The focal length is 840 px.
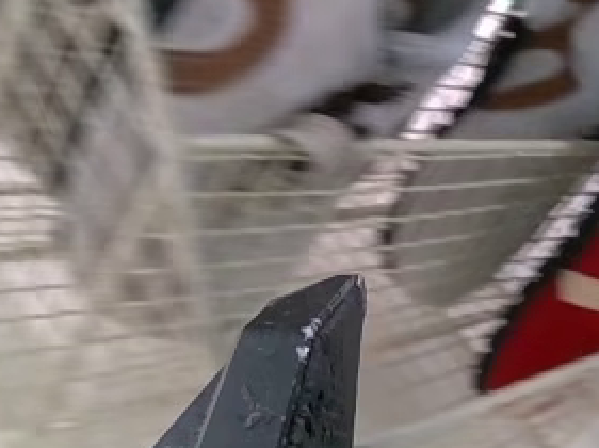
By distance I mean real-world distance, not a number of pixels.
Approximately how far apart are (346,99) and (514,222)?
127 mm

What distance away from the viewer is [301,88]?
191mm

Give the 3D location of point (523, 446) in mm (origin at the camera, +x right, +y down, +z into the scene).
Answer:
(104, 105, 381)

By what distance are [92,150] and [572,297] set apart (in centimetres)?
16.6

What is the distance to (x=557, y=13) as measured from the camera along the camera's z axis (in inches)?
11.34

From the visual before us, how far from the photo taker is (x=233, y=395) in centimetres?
7.3

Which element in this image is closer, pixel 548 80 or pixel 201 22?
pixel 201 22

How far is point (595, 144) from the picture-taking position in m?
0.290

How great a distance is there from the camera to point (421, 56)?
8.15 inches

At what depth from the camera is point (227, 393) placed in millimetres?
73

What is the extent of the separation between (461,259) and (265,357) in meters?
0.240

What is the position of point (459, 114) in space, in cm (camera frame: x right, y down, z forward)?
(6.0, -4.1, 31.0)

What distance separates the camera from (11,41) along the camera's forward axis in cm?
22.8

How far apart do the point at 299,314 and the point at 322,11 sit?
0.118 meters

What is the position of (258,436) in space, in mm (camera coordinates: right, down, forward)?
(-3, 17, 68)

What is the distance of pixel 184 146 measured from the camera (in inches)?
7.28

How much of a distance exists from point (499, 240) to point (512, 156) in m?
0.038

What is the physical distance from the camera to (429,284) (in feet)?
1.033

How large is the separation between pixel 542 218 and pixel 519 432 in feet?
0.431
